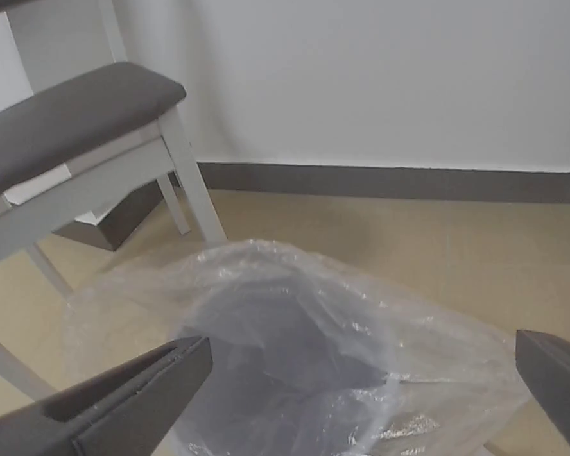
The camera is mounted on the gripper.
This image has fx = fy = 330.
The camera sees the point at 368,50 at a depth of 573 millimeters.
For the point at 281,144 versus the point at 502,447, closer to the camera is the point at 502,447.
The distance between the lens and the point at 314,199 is 858 millimeters.
